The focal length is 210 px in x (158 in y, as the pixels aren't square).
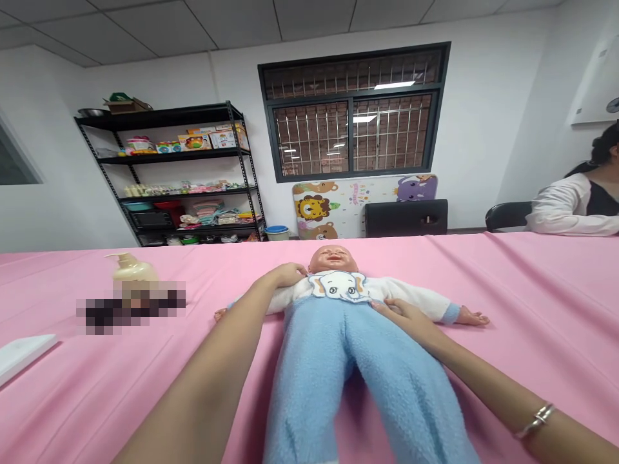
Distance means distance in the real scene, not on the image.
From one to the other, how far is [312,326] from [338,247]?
0.258 meters

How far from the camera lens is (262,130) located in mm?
2066

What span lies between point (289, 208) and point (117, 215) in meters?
2.010

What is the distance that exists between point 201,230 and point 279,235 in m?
0.959

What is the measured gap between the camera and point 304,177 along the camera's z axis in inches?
85.72

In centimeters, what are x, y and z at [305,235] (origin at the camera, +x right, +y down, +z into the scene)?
(-5.5, 5.8, 242.4)

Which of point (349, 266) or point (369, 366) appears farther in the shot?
point (349, 266)

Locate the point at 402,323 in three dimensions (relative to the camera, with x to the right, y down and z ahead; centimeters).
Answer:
(12.8, 16.6, 29.0)

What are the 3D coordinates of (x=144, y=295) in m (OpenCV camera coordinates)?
(-0.345, 0.176, 0.416)

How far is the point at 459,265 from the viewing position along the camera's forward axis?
577 mm

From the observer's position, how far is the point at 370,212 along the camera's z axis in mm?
2437

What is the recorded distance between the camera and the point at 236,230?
7.571 ft

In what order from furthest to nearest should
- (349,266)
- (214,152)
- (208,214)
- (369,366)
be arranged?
(208,214)
(214,152)
(349,266)
(369,366)

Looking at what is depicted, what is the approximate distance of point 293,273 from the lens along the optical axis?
416mm

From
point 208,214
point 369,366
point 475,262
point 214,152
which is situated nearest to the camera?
point 369,366

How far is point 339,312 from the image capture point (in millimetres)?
308

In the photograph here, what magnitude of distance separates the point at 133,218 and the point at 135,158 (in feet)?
3.193

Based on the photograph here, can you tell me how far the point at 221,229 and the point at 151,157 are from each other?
1.178 m

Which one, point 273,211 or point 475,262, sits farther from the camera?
point 273,211

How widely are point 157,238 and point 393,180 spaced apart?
3208 millimetres

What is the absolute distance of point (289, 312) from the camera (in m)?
0.361

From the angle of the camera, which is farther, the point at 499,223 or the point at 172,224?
the point at 172,224

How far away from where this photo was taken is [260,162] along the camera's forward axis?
7.105 feet
